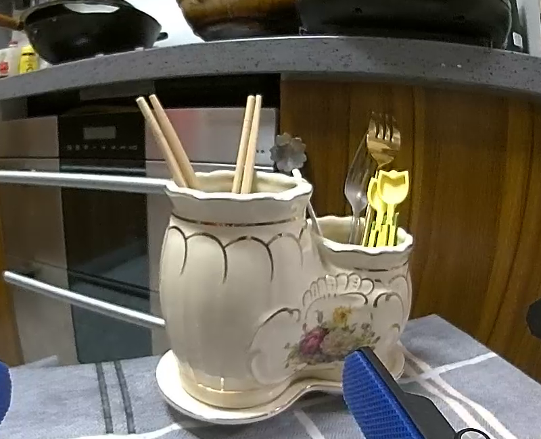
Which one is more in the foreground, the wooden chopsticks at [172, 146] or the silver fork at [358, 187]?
wooden chopsticks
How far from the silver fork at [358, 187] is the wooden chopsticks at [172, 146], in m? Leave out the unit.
0.149
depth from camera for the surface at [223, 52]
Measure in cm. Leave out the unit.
49.0
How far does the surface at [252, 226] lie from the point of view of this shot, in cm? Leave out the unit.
20.8
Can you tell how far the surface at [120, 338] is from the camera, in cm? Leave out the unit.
68.7
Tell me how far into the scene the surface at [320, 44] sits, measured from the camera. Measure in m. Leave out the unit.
0.450
